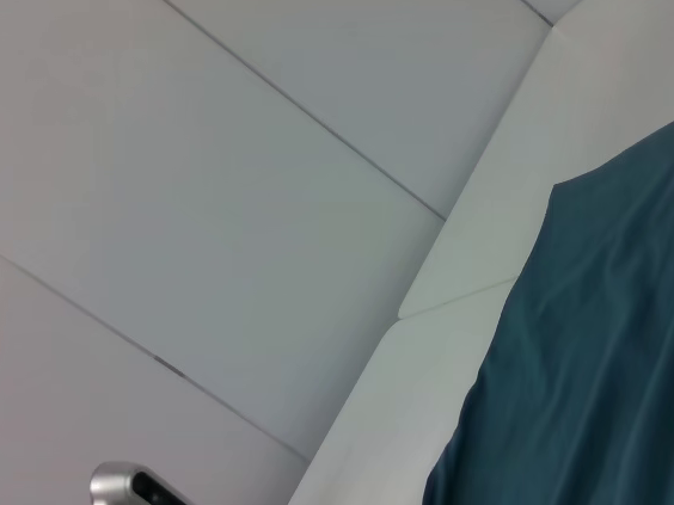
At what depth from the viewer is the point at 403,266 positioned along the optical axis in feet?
3.577

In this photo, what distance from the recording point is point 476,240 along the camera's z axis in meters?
0.891

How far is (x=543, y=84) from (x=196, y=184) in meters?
0.517

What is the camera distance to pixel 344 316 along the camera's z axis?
1048 millimetres

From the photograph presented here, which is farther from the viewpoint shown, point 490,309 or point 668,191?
point 490,309

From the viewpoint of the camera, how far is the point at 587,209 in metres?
0.657

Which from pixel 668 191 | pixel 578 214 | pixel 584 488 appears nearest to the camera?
pixel 584 488

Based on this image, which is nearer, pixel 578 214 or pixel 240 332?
pixel 578 214

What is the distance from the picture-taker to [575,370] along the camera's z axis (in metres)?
0.509

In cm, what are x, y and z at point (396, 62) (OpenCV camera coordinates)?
(9.2, -29.8, 114.4)

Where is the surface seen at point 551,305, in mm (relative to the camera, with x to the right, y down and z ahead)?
(174, 43, 594)

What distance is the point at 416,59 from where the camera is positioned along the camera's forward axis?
3.800 ft

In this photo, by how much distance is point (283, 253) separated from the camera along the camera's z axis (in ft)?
3.387

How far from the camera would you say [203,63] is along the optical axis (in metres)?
1.035

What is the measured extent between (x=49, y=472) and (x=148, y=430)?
125 millimetres

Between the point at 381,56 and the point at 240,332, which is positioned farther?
the point at 381,56

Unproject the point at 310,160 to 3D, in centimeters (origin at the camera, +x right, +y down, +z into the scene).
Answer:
(-4.0, -13.6, 106.9)

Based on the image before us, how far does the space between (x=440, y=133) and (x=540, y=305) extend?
591mm

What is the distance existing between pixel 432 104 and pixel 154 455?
667 mm

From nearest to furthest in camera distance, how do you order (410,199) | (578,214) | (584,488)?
(584,488)
(578,214)
(410,199)

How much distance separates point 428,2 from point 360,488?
79.2 cm

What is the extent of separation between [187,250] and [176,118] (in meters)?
0.185

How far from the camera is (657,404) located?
0.405m
